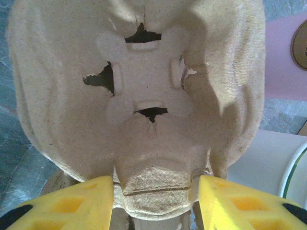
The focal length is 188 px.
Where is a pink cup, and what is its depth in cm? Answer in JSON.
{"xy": [283, 62], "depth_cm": 20.0}
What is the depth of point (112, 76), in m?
0.116
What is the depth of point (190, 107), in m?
0.118
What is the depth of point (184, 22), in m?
0.105
